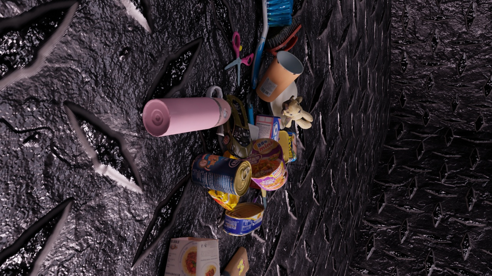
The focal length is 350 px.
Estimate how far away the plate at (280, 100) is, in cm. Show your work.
Edge pixels: (296, 87), (279, 127)
Real span: about 13.1 cm
Span in pixels = sqrt((296 - 279)^2 + (127 - 87)^2) = 43 px
Distance from the camera = focal length * real span / span in pixels = 350 * 13.1 / 43 = 106.6 cm
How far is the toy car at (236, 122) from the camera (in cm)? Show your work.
Edge pixels: (236, 97), (237, 157)
Real span: about 13.6 cm
Span in pixels = sqrt((237 - 236)^2 + (157 - 97)^2) = 60 px
Distance from the camera = focal length * real span / span in pixels = 350 * 13.6 / 60 = 79.3 cm
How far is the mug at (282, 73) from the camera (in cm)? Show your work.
Edge pixels: (294, 55), (266, 101)
Real span: about 13.9 cm
Span in pixels = sqrt((294 - 266)^2 + (101 - 55)^2) = 54 px
Distance from the camera = focal length * real span / span in pixels = 350 * 13.9 / 54 = 90.1 cm
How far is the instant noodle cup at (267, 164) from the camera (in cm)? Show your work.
Edge pixels: (266, 138), (267, 191)
Real span: about 13.0 cm
Span in pixels = sqrt((267 - 266)^2 + (191 - 138)^2) = 53 px
Distance from the camera = focal length * real span / span in pixels = 350 * 13.0 / 53 = 85.8 cm
